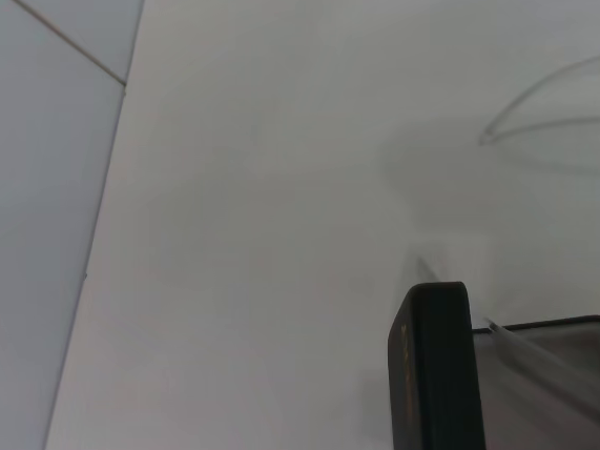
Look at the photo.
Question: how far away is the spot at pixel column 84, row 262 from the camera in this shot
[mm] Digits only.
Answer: 395

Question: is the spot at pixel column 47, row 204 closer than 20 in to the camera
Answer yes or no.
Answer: yes

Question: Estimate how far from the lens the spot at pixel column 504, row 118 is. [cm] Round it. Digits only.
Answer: 31

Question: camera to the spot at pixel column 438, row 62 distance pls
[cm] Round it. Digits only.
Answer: 34

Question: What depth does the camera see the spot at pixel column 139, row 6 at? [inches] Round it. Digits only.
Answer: 18

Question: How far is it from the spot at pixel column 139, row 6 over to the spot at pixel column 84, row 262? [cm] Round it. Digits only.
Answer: 19

